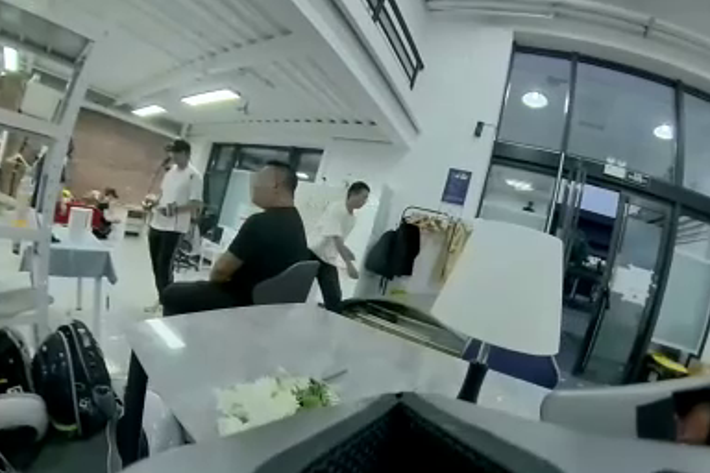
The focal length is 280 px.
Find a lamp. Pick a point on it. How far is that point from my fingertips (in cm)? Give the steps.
Where the fingertips would meet: pixel (410, 386), depth ≈ 11.0 cm
Lamp: pixel (501, 294), depth ≈ 36.0 cm
Forward = object depth − fingertip depth = 36.0 − 11.0 = 25.0 cm
Right of the fingertips ≈ 14.1 cm
Down from the fingertips ≈ -0.4 cm
Distance = √(forward² + right² + down²) = √(25.0² + 14.1² + (-0.4)²) = 28.7 cm
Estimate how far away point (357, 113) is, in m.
3.590
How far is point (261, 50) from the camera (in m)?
2.210
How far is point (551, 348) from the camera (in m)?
0.357
